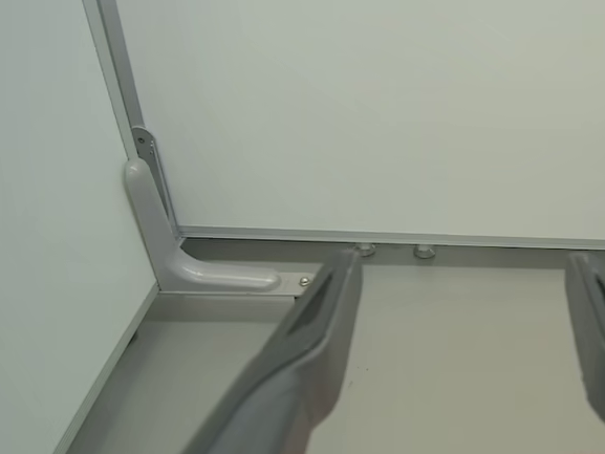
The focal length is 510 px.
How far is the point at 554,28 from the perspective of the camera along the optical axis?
64.0cm

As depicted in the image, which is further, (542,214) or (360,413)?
(542,214)

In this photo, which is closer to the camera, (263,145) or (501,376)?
(501,376)

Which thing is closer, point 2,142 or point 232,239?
point 2,142

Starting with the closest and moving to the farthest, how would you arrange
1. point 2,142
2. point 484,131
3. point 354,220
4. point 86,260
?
point 2,142
point 86,260
point 484,131
point 354,220

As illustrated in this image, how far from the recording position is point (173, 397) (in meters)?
0.720

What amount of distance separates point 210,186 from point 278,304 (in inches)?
8.31

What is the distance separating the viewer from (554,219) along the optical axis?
77.7 cm

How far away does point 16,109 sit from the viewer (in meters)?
0.516

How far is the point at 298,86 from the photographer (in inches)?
29.58

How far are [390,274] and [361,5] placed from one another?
0.430 m

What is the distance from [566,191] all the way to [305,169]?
41.2cm

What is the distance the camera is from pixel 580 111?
2.243 feet

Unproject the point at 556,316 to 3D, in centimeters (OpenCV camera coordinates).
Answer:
(40.8, 14.3, 75.8)

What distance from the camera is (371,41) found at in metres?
0.700

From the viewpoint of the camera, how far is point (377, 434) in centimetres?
62.6

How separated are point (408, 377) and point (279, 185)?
1.170ft

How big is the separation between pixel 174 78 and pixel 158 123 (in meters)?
0.074

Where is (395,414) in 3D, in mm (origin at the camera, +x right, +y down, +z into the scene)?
(118, 246, 646)

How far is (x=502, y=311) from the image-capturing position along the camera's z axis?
78.3 centimetres

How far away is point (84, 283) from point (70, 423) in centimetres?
14.5

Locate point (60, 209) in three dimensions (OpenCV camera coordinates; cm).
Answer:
(-22.9, -1.5, 57.5)

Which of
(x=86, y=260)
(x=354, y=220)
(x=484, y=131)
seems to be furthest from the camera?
(x=354, y=220)
